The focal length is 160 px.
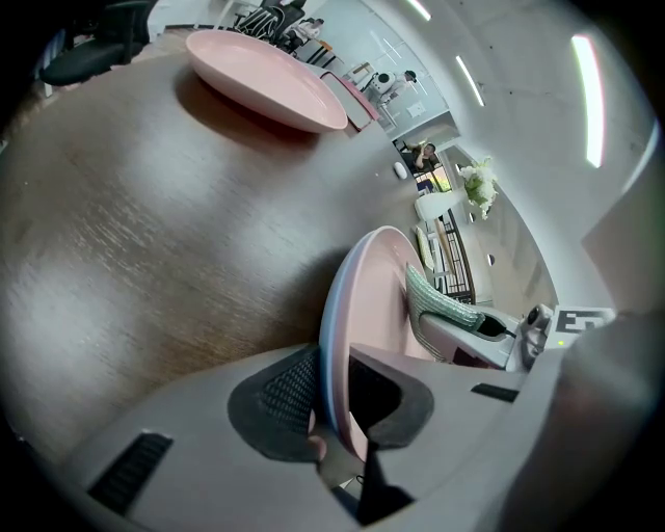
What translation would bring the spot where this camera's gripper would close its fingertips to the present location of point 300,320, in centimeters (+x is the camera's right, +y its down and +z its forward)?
(-2.9, -1.6, 0.0)

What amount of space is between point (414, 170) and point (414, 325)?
306.3 cm

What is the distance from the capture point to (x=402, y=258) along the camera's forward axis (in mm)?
192

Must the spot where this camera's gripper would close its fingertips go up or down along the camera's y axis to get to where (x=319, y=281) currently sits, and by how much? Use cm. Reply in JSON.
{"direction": "up", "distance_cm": 4.3}

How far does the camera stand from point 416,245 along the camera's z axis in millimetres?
395

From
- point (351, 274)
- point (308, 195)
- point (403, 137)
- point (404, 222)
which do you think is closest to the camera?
point (351, 274)

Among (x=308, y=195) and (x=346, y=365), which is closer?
(x=346, y=365)

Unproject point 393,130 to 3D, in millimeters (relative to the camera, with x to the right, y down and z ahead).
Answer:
(1725, -3788, 3310)

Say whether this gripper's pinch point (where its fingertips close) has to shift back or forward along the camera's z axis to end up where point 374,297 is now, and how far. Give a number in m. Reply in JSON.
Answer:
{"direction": "forward", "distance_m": 0.043}

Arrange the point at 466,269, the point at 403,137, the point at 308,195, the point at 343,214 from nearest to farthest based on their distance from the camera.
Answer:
the point at 308,195, the point at 343,214, the point at 466,269, the point at 403,137

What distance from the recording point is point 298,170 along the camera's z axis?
0.470ft

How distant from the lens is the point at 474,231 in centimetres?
363.0

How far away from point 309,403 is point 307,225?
137mm

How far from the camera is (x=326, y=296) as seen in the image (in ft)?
0.44

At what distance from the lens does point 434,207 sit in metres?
0.50

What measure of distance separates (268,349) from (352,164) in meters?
0.28

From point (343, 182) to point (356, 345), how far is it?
0.651ft

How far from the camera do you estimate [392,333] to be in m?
0.16

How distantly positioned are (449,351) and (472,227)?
5.59m

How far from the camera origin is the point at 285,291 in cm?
10.7

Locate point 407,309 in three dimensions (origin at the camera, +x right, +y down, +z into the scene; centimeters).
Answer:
(10.2, 5.4, 19.1)

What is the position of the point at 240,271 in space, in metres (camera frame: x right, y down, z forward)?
(-0.054, 0.002, 0.088)

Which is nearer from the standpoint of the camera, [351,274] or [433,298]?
[351,274]

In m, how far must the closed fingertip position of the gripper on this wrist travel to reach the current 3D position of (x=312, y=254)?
0.07

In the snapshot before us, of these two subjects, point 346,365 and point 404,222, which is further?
point 404,222

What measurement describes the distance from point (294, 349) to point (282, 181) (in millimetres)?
136

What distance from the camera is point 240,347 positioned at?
7.7 cm
